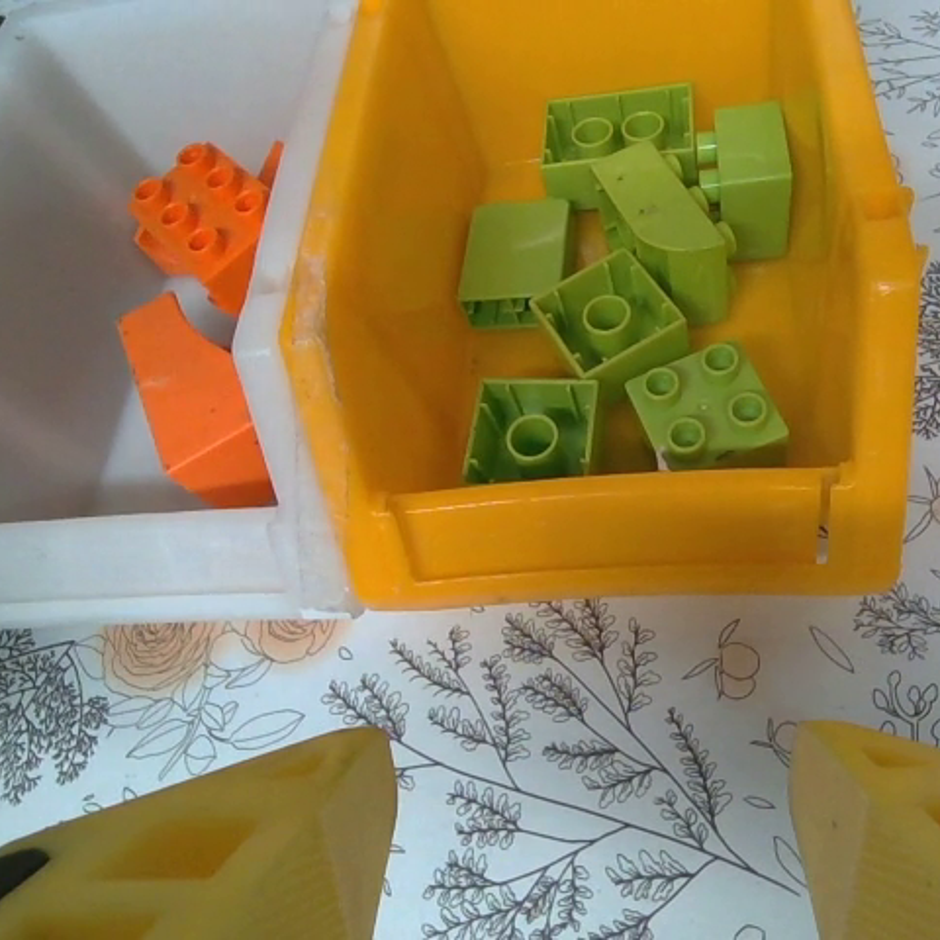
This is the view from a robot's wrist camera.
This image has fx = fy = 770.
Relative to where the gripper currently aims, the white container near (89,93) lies 16 cm to the left and 8 cm up.
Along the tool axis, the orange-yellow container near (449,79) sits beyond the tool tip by 19 cm.
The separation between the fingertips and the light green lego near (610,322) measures 14 cm.
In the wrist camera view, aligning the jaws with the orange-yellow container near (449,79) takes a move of 4 cm to the left and 8 cm up.
